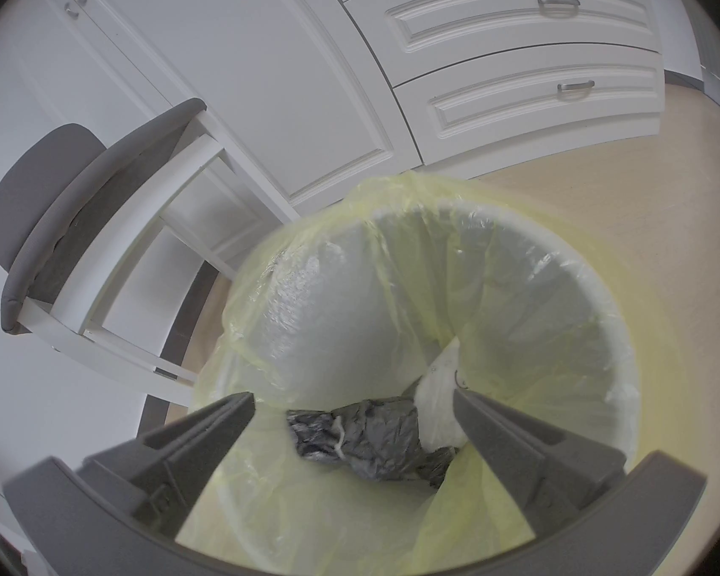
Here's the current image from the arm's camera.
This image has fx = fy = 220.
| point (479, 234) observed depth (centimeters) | 11.4 |
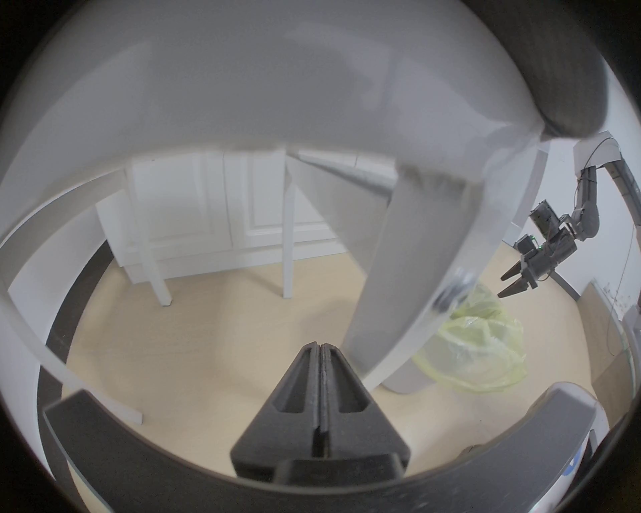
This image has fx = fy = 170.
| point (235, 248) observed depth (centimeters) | 52.2 |
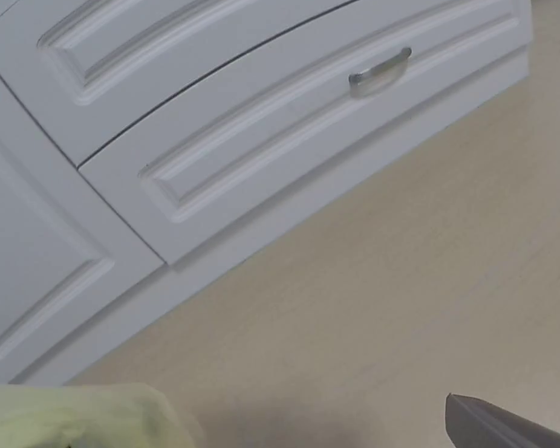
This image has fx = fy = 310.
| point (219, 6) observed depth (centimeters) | 30.0 |
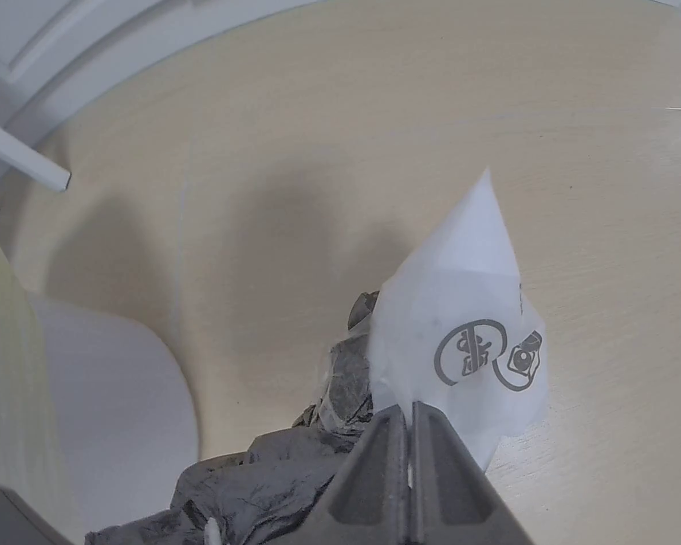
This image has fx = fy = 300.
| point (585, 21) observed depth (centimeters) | 21.7 |
